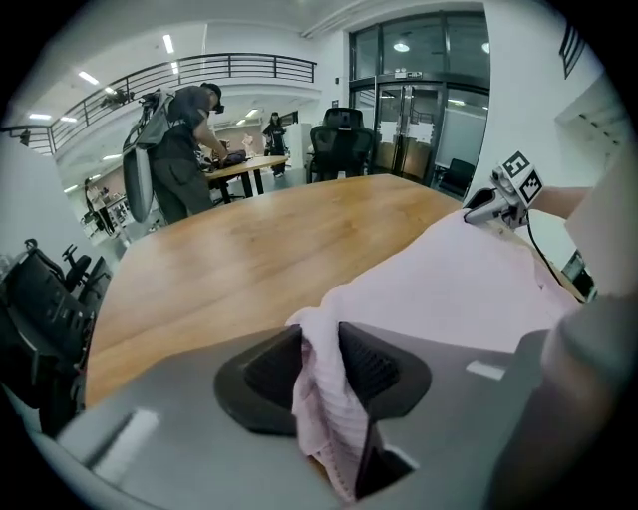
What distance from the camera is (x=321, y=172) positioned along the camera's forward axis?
129.9cm

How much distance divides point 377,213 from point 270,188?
131.89 inches

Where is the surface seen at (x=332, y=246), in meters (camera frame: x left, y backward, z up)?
(-0.022, -0.217, 0.008)

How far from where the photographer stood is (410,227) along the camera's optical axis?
0.861 feet

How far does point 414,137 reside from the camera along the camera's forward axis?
8.509 feet

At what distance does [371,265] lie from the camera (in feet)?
0.616

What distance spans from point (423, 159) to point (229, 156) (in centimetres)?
376.5

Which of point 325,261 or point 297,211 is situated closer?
point 325,261

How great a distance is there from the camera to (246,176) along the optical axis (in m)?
1.188

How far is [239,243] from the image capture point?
22.7cm

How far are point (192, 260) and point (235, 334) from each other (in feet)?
0.510

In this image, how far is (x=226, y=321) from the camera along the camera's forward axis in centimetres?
13.0

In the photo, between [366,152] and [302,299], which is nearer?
[302,299]

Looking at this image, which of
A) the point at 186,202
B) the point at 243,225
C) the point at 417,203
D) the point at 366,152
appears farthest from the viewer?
the point at 366,152

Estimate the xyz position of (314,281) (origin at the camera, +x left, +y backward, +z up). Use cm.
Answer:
(0.3, -16.9, -3.3)

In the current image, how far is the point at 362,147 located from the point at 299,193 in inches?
41.97

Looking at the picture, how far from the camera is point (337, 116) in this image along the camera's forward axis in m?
0.900
